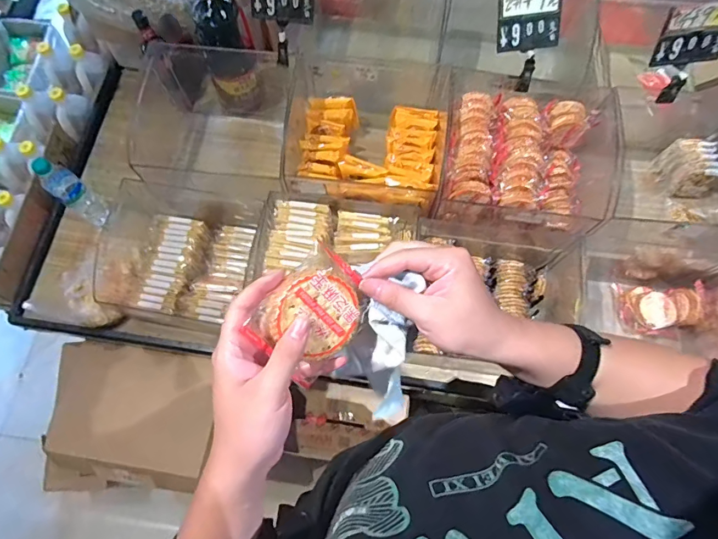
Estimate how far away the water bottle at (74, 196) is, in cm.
91.8
